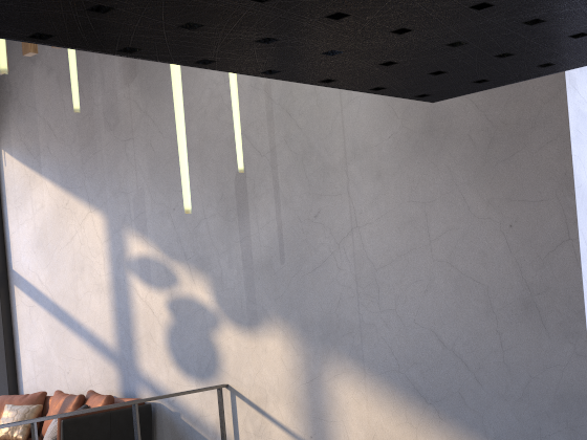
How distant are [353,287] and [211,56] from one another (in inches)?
207

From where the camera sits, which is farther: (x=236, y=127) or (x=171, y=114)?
(x=171, y=114)

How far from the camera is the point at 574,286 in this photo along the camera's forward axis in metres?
4.98

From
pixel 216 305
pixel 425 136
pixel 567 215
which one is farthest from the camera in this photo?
pixel 216 305

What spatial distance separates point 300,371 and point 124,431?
179 centimetres

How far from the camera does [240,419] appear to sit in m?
6.92

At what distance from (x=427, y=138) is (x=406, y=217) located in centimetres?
50

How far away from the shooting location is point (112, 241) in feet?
26.4

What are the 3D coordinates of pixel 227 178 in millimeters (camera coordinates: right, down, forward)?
(-482, -303, 6985)

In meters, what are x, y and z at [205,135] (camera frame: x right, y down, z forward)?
(-0.66, -0.63, 7.16)

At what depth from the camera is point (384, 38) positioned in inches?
35.0

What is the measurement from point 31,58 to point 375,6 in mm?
8563

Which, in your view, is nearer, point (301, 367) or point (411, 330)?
point (411, 330)

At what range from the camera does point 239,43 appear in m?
0.87

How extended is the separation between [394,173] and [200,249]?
198cm

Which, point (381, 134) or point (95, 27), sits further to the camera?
point (381, 134)

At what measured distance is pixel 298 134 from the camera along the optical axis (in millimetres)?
6466

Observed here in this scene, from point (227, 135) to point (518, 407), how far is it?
302 cm

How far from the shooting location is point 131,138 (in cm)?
782

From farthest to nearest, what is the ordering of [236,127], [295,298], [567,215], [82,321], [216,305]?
[82,321]
[216,305]
[295,298]
[236,127]
[567,215]

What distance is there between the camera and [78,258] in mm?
8420

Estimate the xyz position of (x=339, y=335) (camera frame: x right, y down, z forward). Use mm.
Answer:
(306, 779, 6210)

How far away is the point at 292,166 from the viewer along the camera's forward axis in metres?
6.51
